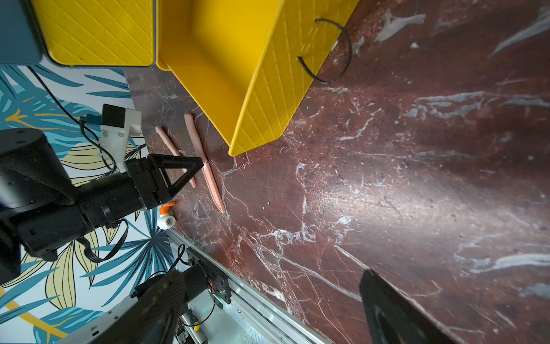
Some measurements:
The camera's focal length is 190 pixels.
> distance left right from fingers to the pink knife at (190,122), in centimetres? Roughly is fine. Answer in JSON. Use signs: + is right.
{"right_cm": -14}
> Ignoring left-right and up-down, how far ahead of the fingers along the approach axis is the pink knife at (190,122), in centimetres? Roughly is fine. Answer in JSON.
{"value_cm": 27}
